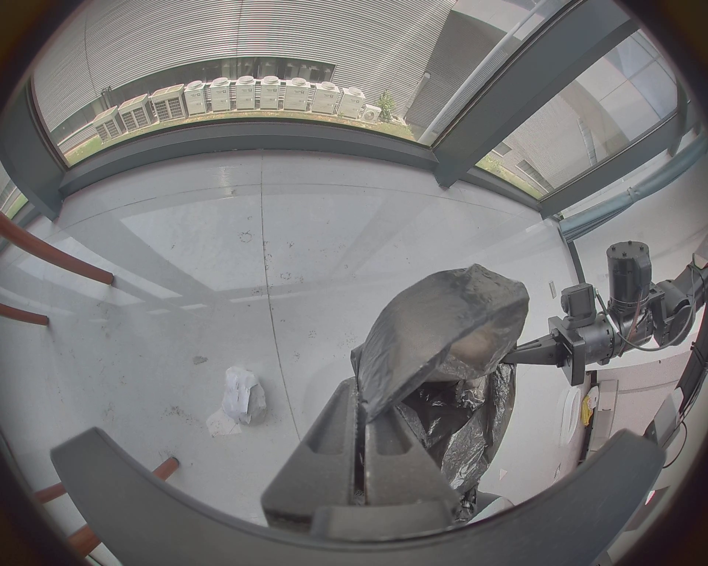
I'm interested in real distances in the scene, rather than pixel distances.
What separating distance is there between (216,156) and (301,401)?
2.164 feet

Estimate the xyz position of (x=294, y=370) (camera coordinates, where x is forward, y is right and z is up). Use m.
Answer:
(0.356, -0.120, -0.176)

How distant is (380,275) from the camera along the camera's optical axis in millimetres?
479

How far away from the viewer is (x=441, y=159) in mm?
639

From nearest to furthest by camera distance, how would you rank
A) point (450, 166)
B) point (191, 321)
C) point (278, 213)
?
point (191, 321), point (278, 213), point (450, 166)

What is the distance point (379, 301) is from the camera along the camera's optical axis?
0.459 metres

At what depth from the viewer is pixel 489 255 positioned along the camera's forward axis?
691 millimetres

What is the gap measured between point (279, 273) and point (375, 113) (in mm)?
599

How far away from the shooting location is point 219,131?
36.7cm

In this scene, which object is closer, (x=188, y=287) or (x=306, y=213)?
(x=188, y=287)

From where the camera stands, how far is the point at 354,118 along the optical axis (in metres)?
0.510

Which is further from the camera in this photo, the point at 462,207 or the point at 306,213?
the point at 462,207

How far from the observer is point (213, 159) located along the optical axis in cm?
39.6

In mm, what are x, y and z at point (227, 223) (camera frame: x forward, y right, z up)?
(378, -288, 136)

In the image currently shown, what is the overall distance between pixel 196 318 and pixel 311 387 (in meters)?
0.273

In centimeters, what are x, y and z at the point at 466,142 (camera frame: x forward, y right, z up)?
(52.1, 39.9, 50.2)

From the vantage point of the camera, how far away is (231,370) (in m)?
0.300

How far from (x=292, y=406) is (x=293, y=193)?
1.634 ft

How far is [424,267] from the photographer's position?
1.767ft

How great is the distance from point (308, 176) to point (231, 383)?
0.524 m

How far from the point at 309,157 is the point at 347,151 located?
135 millimetres

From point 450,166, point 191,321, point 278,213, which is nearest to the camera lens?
point 191,321

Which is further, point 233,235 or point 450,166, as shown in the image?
point 450,166
